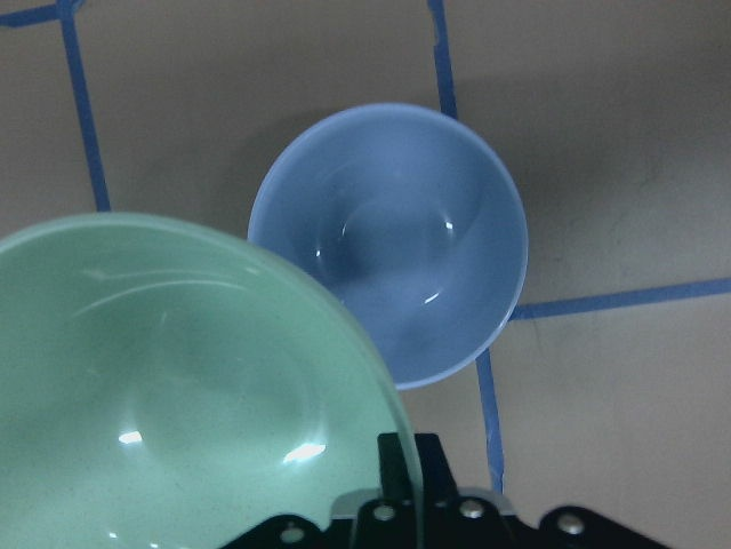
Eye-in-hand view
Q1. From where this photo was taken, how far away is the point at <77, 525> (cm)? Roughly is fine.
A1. The depth is 18 cm.

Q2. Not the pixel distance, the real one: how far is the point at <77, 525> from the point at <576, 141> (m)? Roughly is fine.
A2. It comes to 0.33 m.

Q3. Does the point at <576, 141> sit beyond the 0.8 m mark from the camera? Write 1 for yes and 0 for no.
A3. 0

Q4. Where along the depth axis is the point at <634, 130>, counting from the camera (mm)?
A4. Estimated at 335 mm.

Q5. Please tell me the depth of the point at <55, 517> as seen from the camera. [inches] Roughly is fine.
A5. It's 7 in away.

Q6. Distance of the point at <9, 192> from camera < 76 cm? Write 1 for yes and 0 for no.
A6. 1

